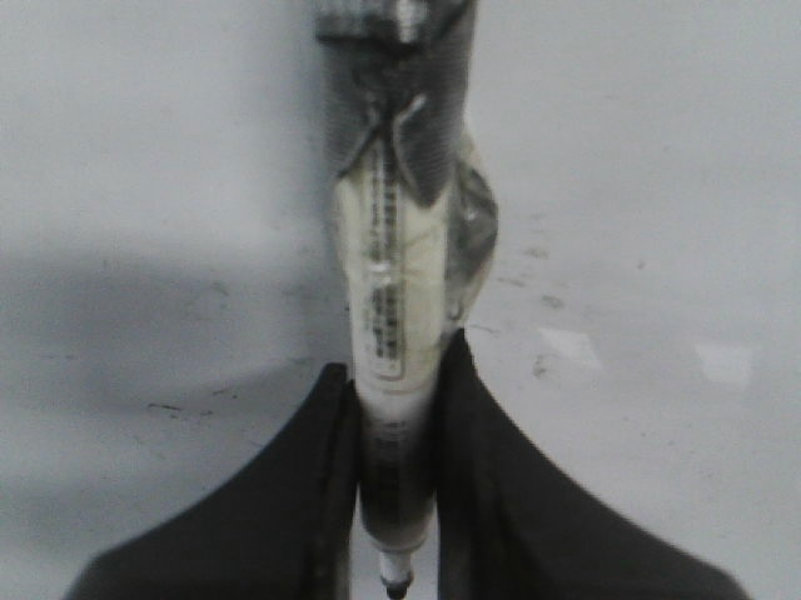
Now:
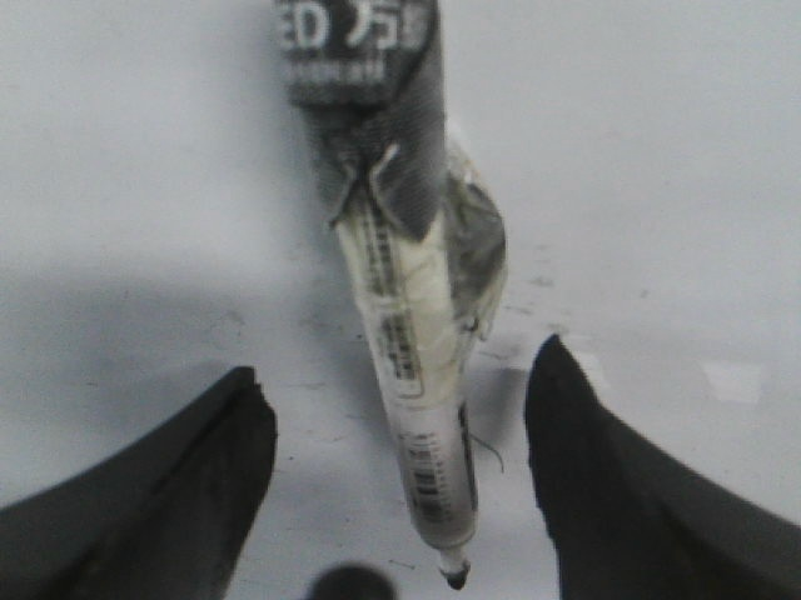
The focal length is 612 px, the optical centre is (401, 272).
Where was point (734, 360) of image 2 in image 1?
[729, 337]
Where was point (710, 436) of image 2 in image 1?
[703, 417]
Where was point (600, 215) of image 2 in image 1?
[596, 183]
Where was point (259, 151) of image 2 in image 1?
[248, 112]
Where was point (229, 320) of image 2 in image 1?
[214, 292]
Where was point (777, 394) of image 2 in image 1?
[772, 372]
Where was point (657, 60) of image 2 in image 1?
[657, 20]
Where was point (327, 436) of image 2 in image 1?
hidden
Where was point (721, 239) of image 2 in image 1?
[718, 209]
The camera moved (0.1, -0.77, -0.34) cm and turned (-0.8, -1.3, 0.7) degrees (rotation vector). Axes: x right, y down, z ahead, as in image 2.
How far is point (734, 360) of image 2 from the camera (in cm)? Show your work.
Match in image 1: (729, 337)
Lens distortion: small
With the camera's turn undone = (729, 337) rotated by (0.8, 1.3, -0.7) degrees = (747, 325)
Disparity in y = 325 - 360 = -35 px
Pixels from centre = 325 - 272 = 53 px
Depth = (focal length * move down - pixels from centre * move ahead) / disparity = (612 * (-0.77) - 53 * (-0.34)) / (-35) = (-471.24 - (-18.02)) / (-35) = -453.22 / (-35) = 12.9 cm
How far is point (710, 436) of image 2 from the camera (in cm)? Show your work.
Match in image 1: (703, 417)
Lens distortion: small
With the camera's turn undone = (703, 417) rotated by (0.8, 1.3, -0.7) degrees = (721, 406)
Disparity in y = 406 - 436 = -30 px
Pixels from centre = 406 - 272 = 134 px
Depth = (focal length * move down - pixels from centre * move ahead) / disparity = (612 * (-0.77) - 134 * (-0.34)) / (-30) = (-471.24 - (-45.56)) / (-30) = -425.68 / (-30) = 14.2 cm
